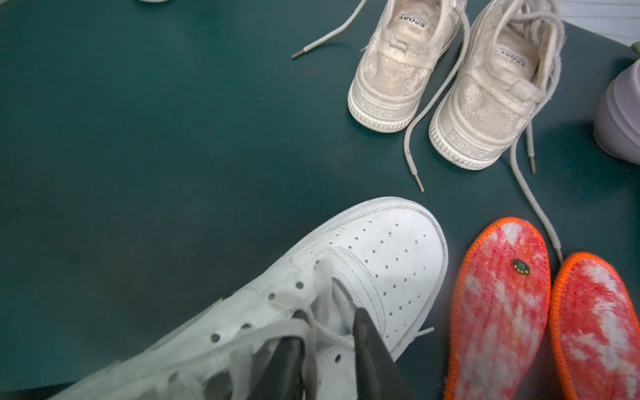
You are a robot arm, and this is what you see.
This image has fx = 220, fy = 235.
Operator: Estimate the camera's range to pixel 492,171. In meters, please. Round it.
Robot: 0.25 m
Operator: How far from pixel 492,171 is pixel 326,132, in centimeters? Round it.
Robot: 19 cm
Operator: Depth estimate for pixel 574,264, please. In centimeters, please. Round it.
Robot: 21 cm
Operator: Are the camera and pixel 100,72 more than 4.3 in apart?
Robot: yep
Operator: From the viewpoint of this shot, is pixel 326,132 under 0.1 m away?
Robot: nope
